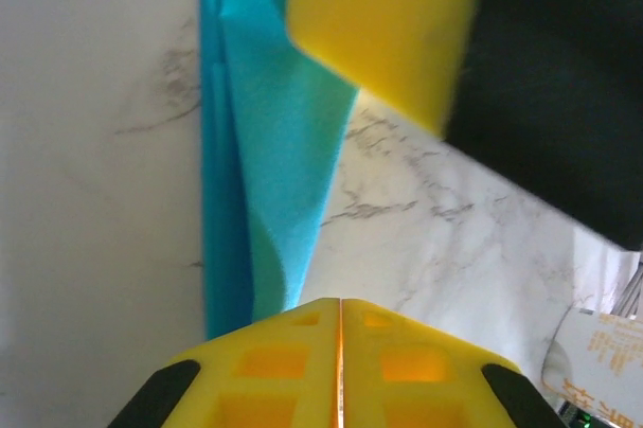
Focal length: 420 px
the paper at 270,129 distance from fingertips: 46 millimeters
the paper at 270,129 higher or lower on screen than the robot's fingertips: higher
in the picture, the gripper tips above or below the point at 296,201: below
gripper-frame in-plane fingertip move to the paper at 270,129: left by 15 millimeters, then up by 42 millimeters
